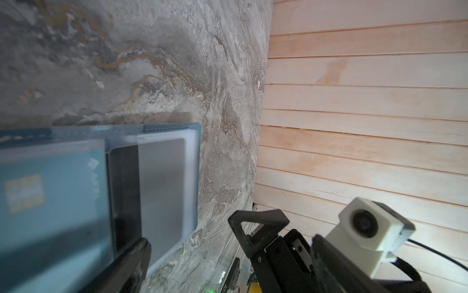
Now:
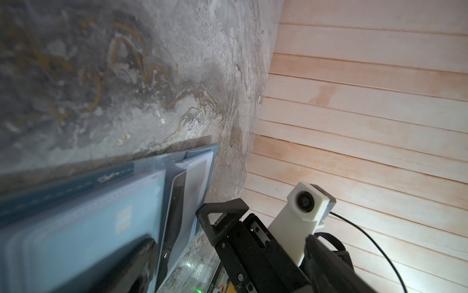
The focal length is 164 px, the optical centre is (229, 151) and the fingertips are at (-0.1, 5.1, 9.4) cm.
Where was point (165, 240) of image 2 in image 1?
[121, 225]
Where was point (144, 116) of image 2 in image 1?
[64, 72]
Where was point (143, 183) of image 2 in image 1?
[59, 149]
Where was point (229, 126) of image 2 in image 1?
[218, 108]
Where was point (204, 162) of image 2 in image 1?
[177, 140]
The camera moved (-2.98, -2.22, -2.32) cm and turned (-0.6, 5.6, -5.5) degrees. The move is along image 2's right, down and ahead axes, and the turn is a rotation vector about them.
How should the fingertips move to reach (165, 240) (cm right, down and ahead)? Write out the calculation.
Same point in image 1: (121, 225)
Lens distortion: small
Without the rotation = (121, 225) rotated by (0.6, -5.6, 5.5) degrees = (90, 216)
Disparity in x = 90 - 165 = -75 px
Pixels from centre = 90 - 229 = -139 px
Depth = (focal length * move right - pixels from centre * move ahead) / disparity = (164 * (-2.98) - (-139) * (-2.32)) / (-75) = (-488.72 - 322.48) / (-75) = -811.2 / (-75) = 10.8 cm
Right of the camera ≈ -4.2 cm
Down from the camera ≈ 5.5 cm
Offset = (right, down, depth) - fingertips = (-4.2, 5.5, 10.8) - (-0.1, 5.1, 9.4) = (-4.1, 0.4, 1.4) cm
Between the fingers? maybe
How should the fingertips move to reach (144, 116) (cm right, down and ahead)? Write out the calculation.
Same point in image 1: (64, 72)
Lens distortion: small
Without the rotation = (64, 72) rotated by (0.6, -5.6, 5.5) degrees = (37, 43)
Disparity in x = 37 - 144 = -107 px
Pixels from centre = 37 - 229 = -192 px
Depth = (focal length * move right - pixels from centre * move ahead) / disparity = (164 * (-2.98) - (-192) * (-2.32)) / (-107) = (-488.72 - 445.44) / (-107) = -934.16 / (-107) = 8.7 cm
Right of the camera ≈ -4.5 cm
Down from the camera ≈ -1.7 cm
Offset = (right, down, depth) - fingertips = (-4.5, -1.7, 8.7) - (-0.1, 5.1, 9.4) = (-4.4, -6.8, -0.7) cm
Between the fingers? no
